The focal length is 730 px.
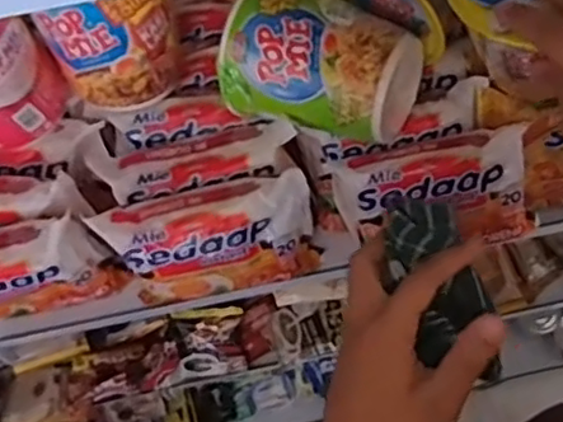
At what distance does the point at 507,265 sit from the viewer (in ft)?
3.016

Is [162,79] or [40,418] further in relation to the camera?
[40,418]

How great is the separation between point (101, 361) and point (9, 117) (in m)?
0.493

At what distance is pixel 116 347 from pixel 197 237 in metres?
0.481

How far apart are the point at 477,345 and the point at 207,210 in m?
0.231

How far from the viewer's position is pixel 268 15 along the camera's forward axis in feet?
1.564

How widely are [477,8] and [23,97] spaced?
31.3cm

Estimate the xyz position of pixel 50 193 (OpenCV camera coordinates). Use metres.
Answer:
(-0.157, -0.012, 0.549)

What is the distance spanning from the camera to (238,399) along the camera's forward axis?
133.3cm

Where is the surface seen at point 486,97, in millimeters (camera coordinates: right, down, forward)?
(149, -83, 514)

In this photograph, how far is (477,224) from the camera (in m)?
0.530

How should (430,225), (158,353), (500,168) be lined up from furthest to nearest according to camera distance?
(158,353) > (500,168) > (430,225)

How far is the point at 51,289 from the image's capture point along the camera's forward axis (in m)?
0.580

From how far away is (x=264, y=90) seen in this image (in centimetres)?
48.6

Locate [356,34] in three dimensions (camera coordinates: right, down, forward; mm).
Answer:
(49, -112, 466)

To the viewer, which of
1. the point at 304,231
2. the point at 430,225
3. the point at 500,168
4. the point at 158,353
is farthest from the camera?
the point at 158,353

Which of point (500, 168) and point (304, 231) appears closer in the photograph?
point (500, 168)

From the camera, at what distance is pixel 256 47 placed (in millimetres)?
480

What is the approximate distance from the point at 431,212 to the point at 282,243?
166mm

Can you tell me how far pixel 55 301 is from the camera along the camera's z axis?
0.600 metres

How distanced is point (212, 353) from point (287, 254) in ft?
1.418

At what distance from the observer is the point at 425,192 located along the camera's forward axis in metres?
0.511

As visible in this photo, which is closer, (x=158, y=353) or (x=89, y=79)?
(x=89, y=79)
